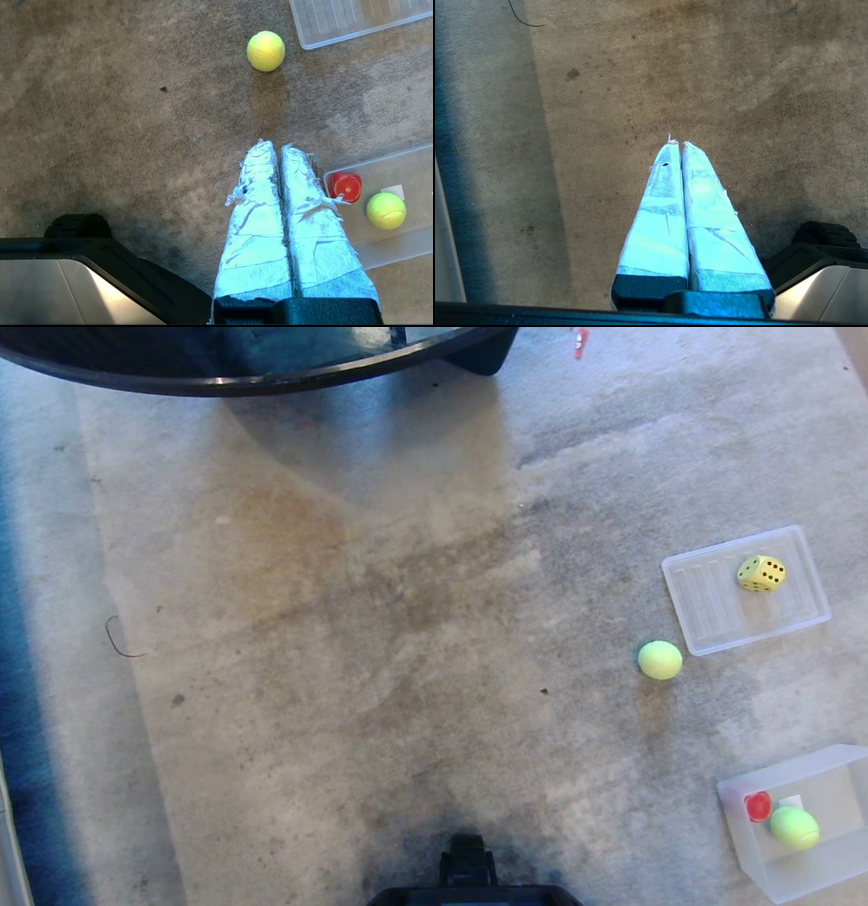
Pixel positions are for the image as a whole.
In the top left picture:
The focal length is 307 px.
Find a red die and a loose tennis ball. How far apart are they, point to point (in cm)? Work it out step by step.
Red die: at (346, 185), depth ≈ 51.9 cm
Loose tennis ball: at (266, 50), depth ≈ 50.2 cm
Offset in the image plane ≈ 26.2 cm
Depth offset = 51.9 − 50.2 = 1.7 cm
Total distance = √(offset in the image plane² + depth offset²) = √(26.2² + 1.7²) = 26.3 cm
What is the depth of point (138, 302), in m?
0.36
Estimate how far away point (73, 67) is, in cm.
57.9
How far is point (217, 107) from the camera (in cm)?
57.4
